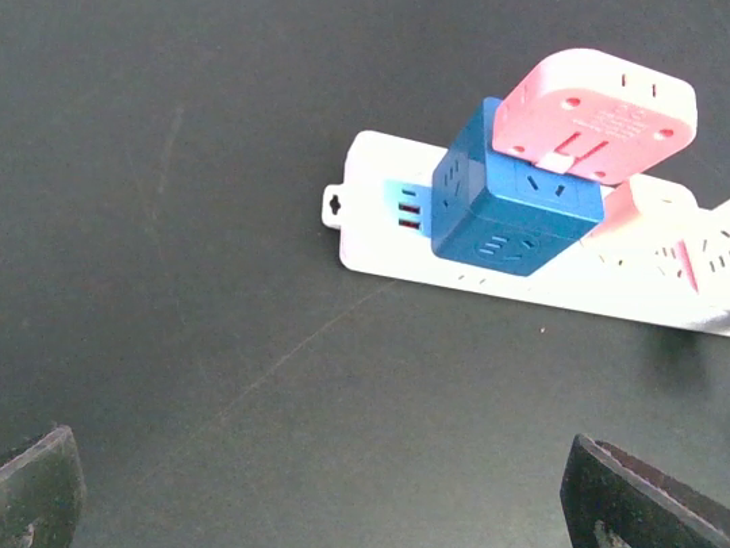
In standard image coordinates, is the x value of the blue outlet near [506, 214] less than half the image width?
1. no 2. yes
1
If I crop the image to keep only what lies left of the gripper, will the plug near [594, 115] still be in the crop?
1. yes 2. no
2
